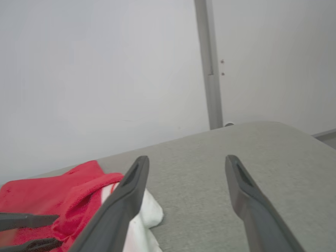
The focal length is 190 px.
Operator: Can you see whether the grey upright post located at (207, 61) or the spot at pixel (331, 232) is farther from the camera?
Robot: the grey upright post located at (207, 61)
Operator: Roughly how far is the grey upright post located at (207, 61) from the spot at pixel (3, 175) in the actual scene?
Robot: 67 centimetres
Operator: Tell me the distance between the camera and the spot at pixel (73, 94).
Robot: 49 centimetres
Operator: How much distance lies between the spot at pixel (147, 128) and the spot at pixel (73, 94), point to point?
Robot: 21 centimetres
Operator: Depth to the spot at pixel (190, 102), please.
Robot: 55 centimetres
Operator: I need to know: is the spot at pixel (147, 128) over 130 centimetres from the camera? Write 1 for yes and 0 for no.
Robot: 0
